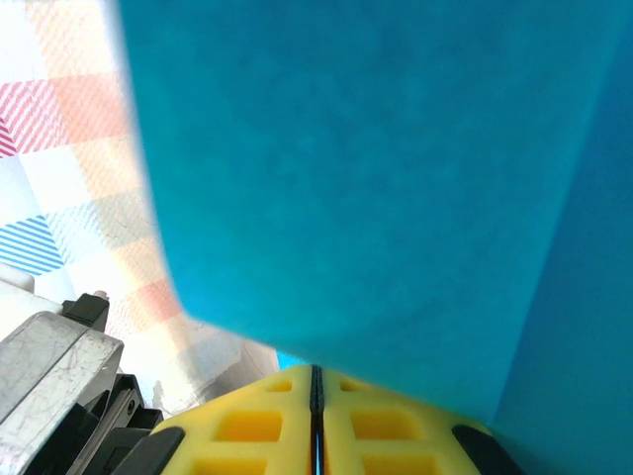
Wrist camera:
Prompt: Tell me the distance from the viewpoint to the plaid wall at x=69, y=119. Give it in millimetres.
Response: around 205mm

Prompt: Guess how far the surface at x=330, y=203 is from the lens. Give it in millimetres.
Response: around 47mm

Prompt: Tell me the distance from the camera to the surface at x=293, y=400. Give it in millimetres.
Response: around 72mm

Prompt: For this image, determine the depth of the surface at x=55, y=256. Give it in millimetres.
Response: around 569mm

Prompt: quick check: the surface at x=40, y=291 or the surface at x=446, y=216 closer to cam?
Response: the surface at x=446, y=216

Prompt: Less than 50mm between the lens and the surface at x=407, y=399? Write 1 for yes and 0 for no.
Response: 0

